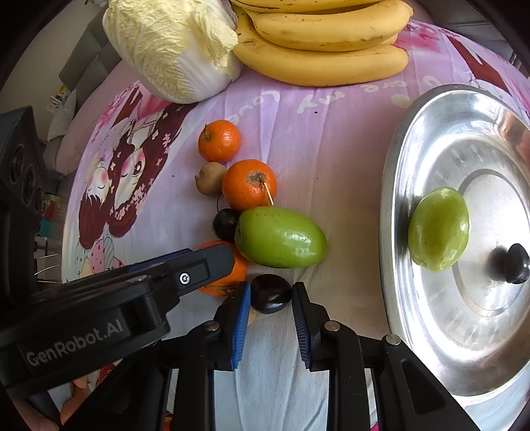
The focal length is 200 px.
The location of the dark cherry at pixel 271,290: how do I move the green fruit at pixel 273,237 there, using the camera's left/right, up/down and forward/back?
0.1 cm left; 3.4 cm down; 1.4 cm forward

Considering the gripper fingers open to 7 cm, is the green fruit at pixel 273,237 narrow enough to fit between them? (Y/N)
Y

